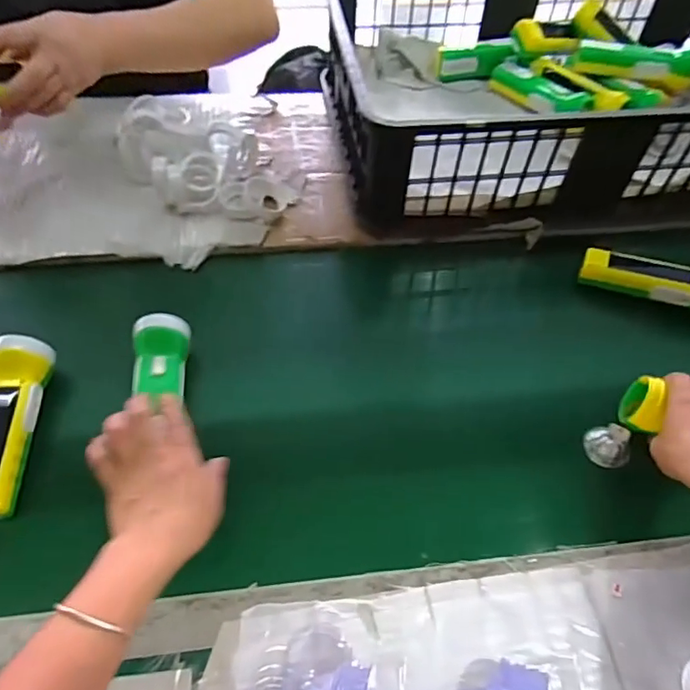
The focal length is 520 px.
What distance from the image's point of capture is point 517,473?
0.575m

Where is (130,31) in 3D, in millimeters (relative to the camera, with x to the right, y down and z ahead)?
(-268, -382, 723)

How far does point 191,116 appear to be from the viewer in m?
0.819

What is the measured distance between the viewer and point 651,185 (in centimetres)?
69.7

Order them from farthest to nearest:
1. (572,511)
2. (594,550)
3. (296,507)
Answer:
(296,507) > (572,511) > (594,550)

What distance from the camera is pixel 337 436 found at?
0.657 m

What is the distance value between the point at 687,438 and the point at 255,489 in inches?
17.66

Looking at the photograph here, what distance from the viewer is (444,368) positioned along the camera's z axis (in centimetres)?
66.3

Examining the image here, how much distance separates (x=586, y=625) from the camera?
38.7 centimetres

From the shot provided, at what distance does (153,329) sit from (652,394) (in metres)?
0.478

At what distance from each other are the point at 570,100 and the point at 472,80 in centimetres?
16.7

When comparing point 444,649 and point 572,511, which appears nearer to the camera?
point 444,649

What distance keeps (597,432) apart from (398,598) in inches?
10.24

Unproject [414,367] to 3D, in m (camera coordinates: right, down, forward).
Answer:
(0.090, 0.035, 0.671)

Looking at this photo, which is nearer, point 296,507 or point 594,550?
point 594,550

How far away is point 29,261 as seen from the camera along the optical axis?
2.107 feet

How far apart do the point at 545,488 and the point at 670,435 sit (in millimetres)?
155

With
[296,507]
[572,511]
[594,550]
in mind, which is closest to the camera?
[594,550]

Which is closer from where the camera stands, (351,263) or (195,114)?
(351,263)

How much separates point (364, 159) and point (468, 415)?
32.6 centimetres

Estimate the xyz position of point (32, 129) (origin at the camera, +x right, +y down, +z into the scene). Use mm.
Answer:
(-445, -297, 802)

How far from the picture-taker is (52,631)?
0.278 meters

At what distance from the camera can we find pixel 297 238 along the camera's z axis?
26.71 inches
